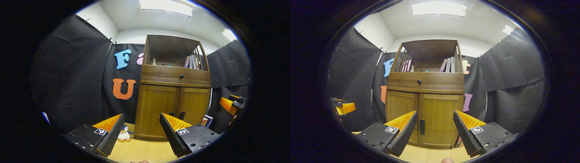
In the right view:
- estimated depth of point <420, 57> (cm): 94
- estimated depth of the black knob near <419, 81> (cm): 44
- estimated depth of the dark handle near <422, 127> (cm): 38
- estimated depth of point <406, 108> (cm): 43
